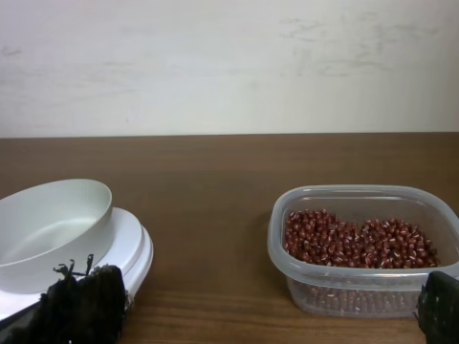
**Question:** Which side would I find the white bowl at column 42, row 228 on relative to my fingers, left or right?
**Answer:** left

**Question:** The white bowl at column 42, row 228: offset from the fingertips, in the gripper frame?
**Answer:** left 24.2 cm, down 11.4 cm, forward 18.9 cm

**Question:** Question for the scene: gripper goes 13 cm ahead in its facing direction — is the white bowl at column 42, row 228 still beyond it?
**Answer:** yes

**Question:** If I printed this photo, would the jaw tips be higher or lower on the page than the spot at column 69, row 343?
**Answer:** higher

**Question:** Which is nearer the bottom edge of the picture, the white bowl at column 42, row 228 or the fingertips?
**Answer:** the fingertips

